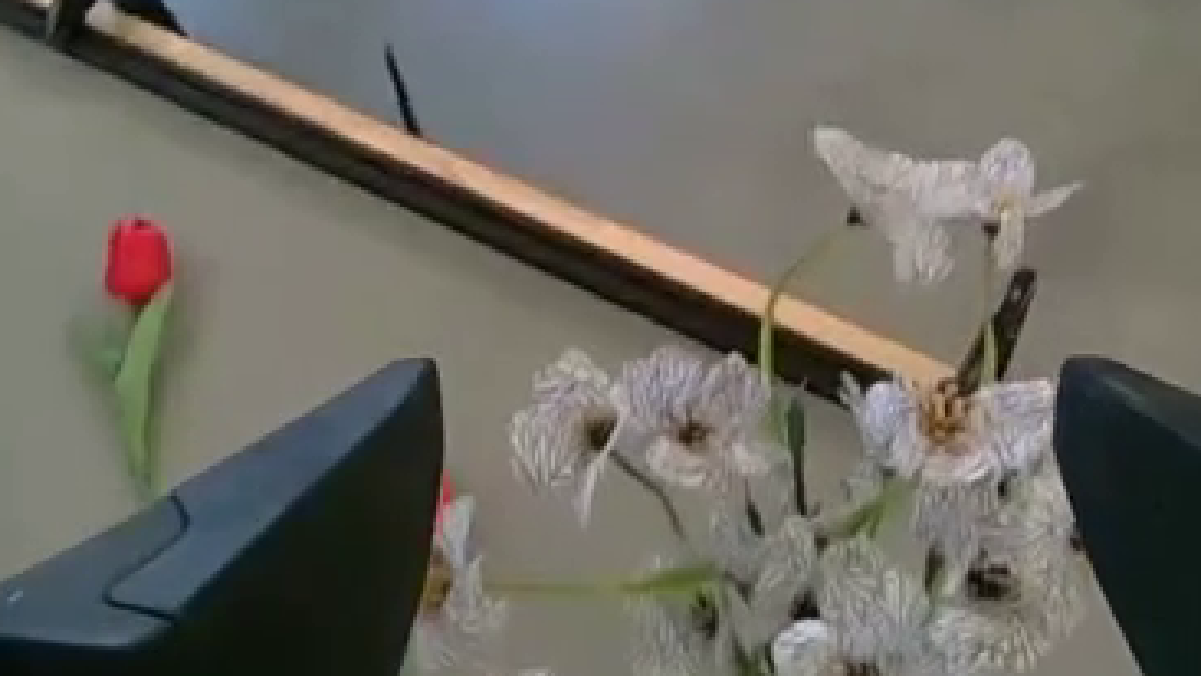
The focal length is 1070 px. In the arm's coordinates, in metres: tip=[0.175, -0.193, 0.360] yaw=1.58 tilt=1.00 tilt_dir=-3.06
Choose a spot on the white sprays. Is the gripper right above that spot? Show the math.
White sprays: pixel (867, 585)
Where the gripper would land: (793, 629)
Gap right in the picture ≈ 0.013 m
Gap up in the picture ≈ 0.006 m
Picture right, in the arm's axes = (cos(yaw), sin(yaw)) = (cos(1.58), sin(1.58)) = (-0.009, 1.000)
Picture up, in the arm's axes = (-sin(yaw), cos(yaw)) = (-1.000, -0.009)
Move = gap right × picture right + gap up × picture up = 0.013 × (-0.009, 1.000) + 0.006 × (-1.000, -0.009) = (-0.006, 0.013) m
Goal = tip + move = (0.175, -0.193) + (-0.006, 0.013) = (0.169, -0.180) m
Length of the move = √((-0.006)² + 0.013²) = 0.014 m
Lined up (within 0.02 m)? 0.014 < 0.02, so yes
